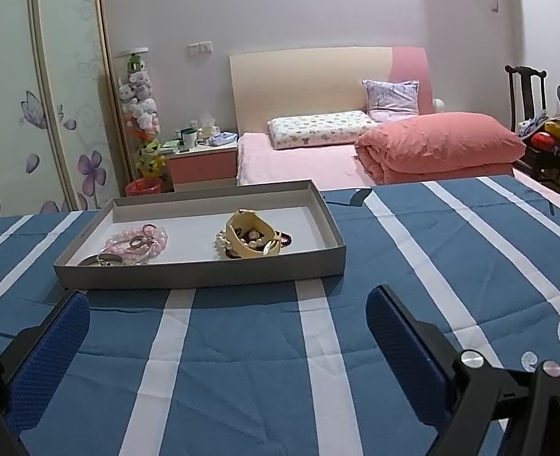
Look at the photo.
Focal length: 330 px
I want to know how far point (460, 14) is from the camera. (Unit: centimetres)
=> 201.4 cm
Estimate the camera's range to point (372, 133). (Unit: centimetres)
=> 141.0 cm
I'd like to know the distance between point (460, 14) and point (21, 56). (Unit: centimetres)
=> 303.4 cm
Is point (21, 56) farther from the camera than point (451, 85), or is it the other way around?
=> Point (451, 85)
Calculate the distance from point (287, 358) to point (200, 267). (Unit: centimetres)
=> 13.0 cm
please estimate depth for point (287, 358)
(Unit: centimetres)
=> 25.3 cm
